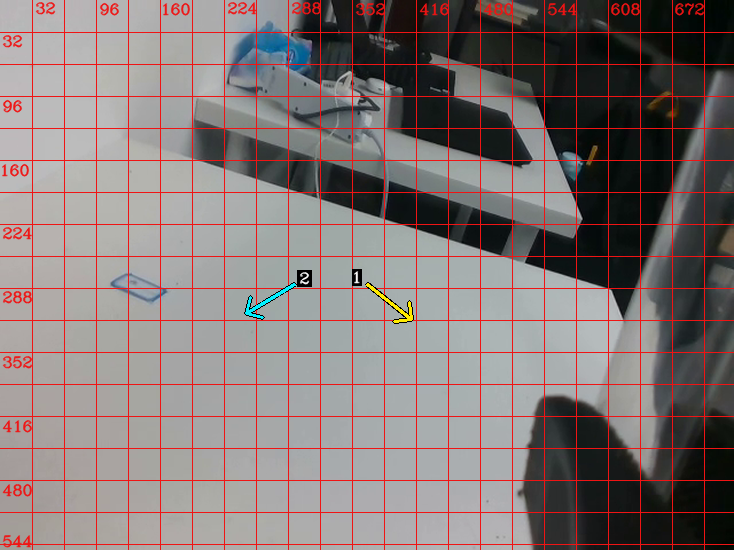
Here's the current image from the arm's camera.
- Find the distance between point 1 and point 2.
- It comes to 137mm.
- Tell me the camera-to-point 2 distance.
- I'd say 495mm.
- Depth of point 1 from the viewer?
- I'd say 559mm.
